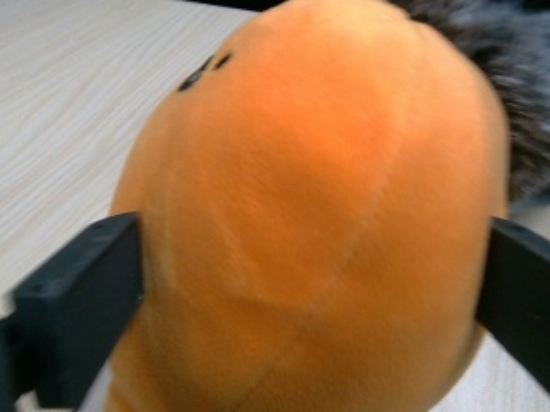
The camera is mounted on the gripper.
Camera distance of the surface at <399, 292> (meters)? 0.073 m
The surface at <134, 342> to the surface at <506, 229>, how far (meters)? 0.087 m
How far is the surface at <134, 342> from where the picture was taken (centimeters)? 8.7 cm
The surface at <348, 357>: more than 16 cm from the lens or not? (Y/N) N
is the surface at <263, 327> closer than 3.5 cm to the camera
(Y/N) N
